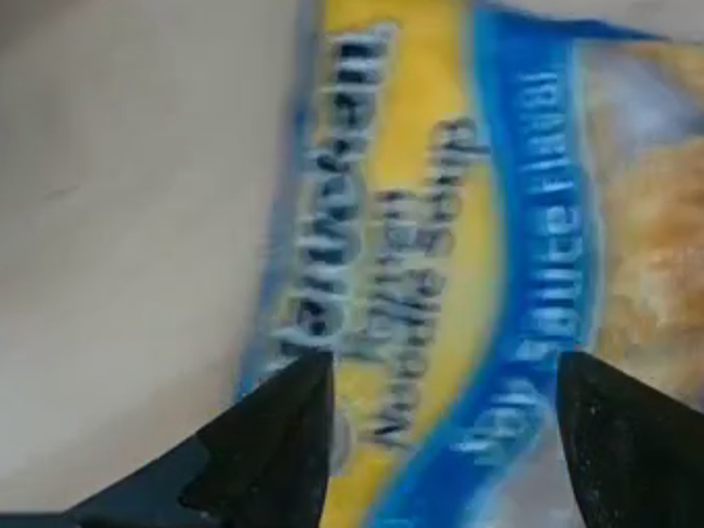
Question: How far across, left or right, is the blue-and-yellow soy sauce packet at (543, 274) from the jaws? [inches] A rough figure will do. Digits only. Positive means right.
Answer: +1

